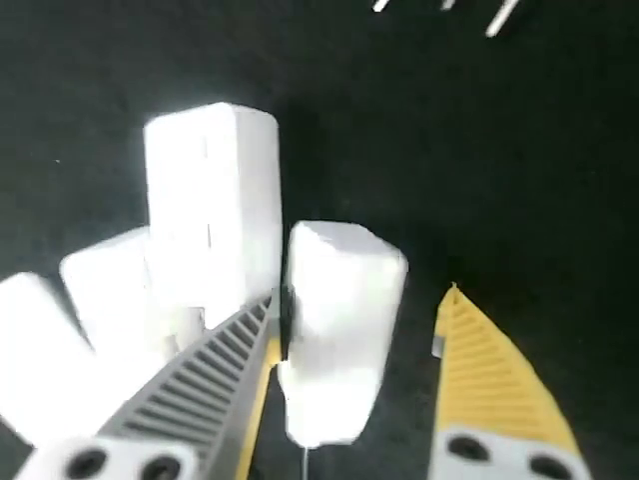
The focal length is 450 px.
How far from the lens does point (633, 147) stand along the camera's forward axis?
4.13 inches

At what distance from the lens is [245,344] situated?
0.349ft

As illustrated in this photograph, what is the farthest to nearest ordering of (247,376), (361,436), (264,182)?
(361,436), (264,182), (247,376)

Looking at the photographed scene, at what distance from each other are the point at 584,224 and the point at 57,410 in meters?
0.15

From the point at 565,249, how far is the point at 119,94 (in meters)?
0.13

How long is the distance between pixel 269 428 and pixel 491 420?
3.16 inches

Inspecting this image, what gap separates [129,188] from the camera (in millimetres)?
137

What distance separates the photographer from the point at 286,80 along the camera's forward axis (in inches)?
4.75

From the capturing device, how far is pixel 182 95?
0.13 m

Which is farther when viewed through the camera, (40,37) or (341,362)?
(40,37)

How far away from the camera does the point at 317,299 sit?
0.351 ft

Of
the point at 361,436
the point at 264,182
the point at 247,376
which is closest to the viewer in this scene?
the point at 247,376

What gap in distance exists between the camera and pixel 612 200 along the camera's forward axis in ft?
0.35

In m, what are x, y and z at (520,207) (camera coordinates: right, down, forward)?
(0.052, -0.007, 0.113)

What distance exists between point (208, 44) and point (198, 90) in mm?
12

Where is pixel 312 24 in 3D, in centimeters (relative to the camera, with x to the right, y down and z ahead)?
(0.1, -5.3, 11.7)

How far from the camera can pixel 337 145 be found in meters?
0.12

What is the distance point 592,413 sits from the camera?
11.9 centimetres

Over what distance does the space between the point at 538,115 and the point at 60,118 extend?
134 millimetres

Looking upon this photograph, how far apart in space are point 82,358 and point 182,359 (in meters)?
0.05

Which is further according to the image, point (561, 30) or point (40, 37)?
point (40, 37)

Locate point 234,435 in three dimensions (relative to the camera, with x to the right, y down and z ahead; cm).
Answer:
(-1.4, 3.7, 8.4)
